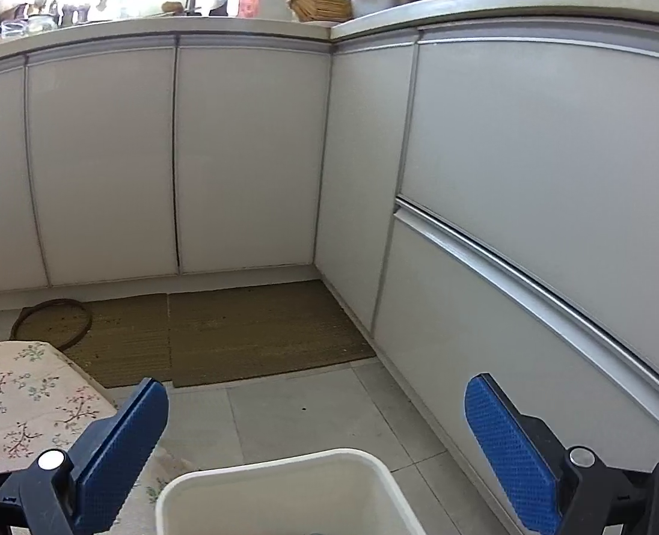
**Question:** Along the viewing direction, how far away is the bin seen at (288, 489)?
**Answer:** The bin seen at (288, 489) sits about 334mm away.

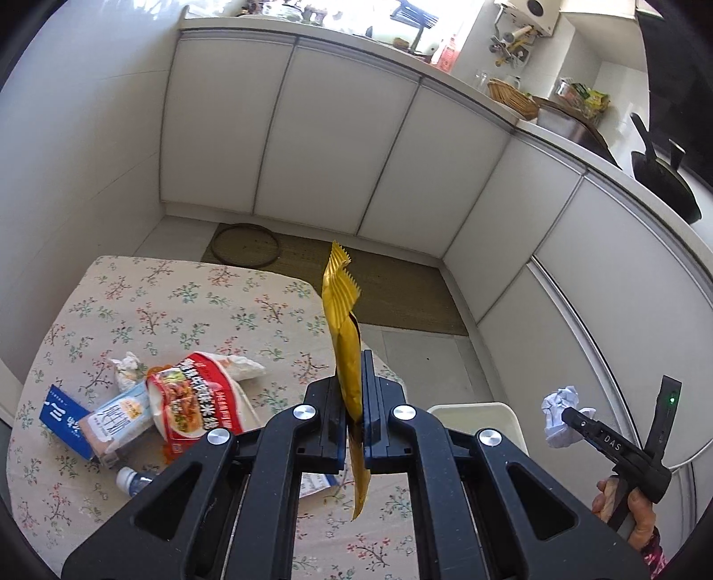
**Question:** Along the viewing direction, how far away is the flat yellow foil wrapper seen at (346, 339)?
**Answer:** The flat yellow foil wrapper seen at (346, 339) sits about 78mm away.

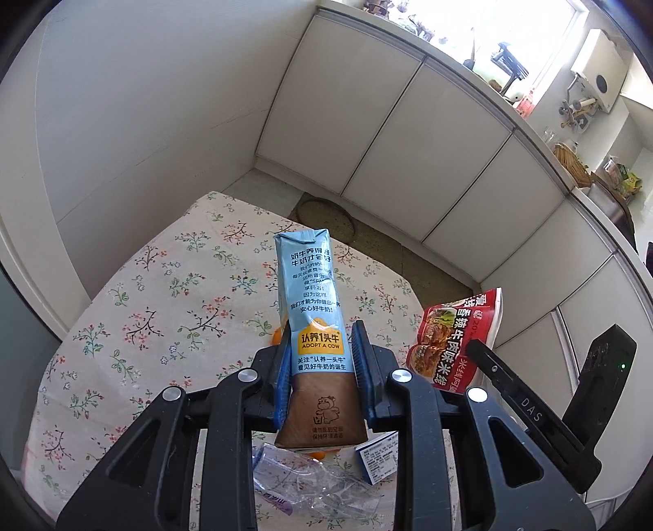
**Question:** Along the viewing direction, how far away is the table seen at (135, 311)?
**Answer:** The table seen at (135, 311) sits about 250mm away.

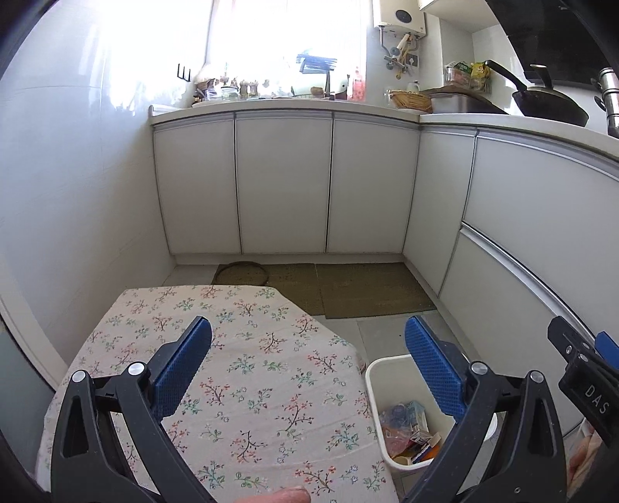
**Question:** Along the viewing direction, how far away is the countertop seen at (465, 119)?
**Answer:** The countertop seen at (465, 119) sits about 560mm away.

